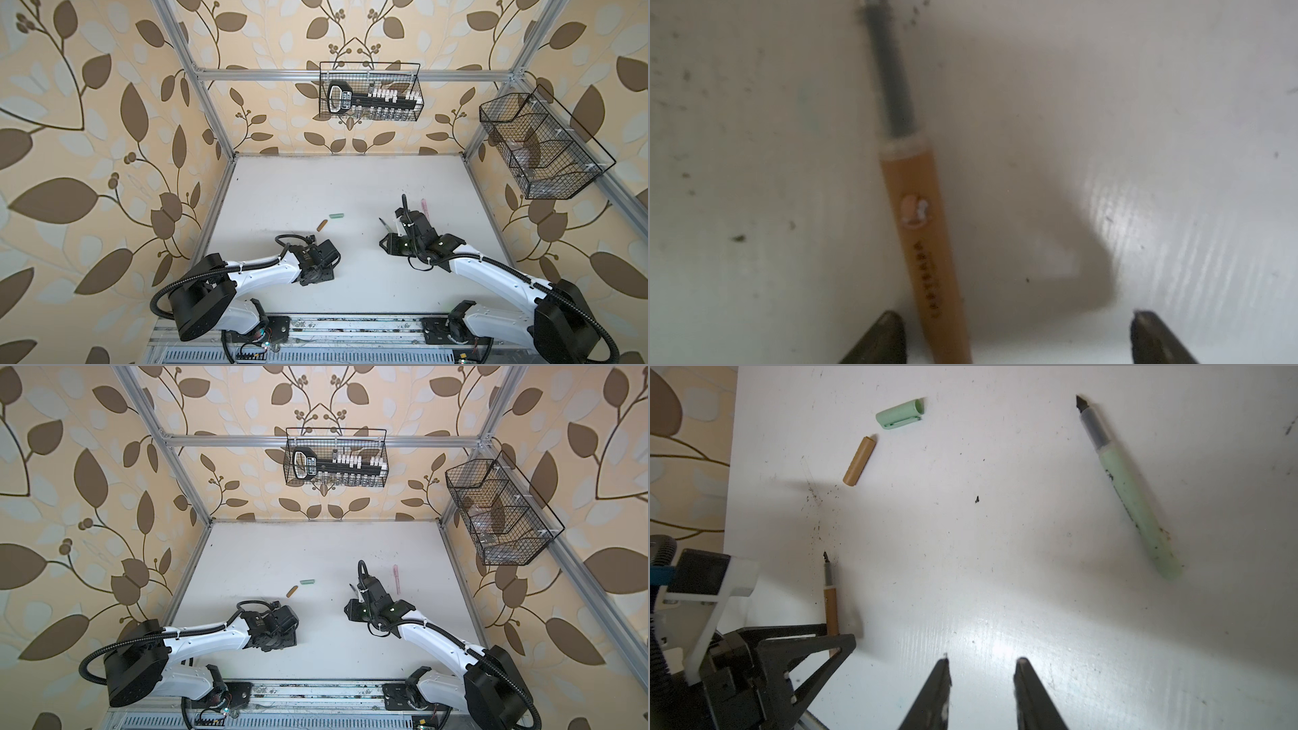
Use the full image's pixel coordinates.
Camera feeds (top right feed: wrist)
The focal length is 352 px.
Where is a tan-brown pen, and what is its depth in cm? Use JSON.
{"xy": [922, 234], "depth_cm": 8.4}
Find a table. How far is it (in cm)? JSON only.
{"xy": [1281, 92], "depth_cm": 9.6}
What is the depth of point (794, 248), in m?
0.09
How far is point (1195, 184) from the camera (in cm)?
10.0
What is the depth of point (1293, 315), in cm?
11.6
